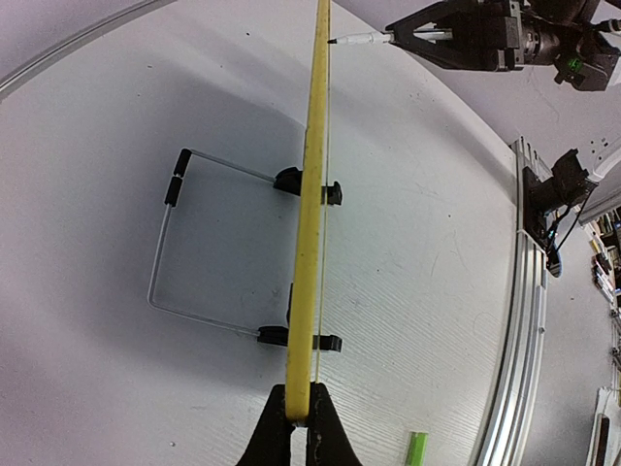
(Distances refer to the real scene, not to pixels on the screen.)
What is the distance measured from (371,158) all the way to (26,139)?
41.1 centimetres

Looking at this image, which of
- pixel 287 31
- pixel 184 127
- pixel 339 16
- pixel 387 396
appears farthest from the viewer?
pixel 339 16

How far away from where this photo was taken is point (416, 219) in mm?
410

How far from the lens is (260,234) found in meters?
0.313

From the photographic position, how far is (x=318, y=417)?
0.072 meters

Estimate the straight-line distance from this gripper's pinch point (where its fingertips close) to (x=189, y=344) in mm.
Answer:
182

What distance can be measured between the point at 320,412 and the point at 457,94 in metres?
0.782

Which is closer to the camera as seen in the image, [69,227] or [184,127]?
[69,227]

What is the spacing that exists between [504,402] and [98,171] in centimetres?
54.8

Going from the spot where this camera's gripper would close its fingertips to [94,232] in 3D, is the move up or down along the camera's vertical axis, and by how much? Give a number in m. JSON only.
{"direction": "up", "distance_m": 0.047}

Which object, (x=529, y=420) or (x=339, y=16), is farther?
(x=339, y=16)

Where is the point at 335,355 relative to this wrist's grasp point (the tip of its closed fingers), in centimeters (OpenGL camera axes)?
(3.0, -6.8, -19.8)

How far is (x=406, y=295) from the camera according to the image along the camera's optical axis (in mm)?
354

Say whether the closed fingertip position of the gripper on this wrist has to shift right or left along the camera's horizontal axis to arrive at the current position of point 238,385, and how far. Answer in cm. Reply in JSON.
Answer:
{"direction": "left", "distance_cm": 5.3}

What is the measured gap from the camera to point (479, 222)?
0.472 m

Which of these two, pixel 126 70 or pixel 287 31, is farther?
pixel 287 31

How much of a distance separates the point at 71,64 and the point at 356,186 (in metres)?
0.388

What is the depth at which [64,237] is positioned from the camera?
233 millimetres

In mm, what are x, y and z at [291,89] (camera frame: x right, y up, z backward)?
(-15, 184, -417)

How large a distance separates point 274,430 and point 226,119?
34.1cm

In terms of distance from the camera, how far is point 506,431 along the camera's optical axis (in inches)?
12.67

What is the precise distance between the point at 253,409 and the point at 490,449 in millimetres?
312

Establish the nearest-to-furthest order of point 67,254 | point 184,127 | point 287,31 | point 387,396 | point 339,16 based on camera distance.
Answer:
point 67,254 → point 387,396 → point 184,127 → point 287,31 → point 339,16

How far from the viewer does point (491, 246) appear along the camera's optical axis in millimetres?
463

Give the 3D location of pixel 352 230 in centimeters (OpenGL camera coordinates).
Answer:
(5.5, -0.3, -36.0)

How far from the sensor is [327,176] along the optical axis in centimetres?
37.3

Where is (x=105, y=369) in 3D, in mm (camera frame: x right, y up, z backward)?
(-153, -110, -209)
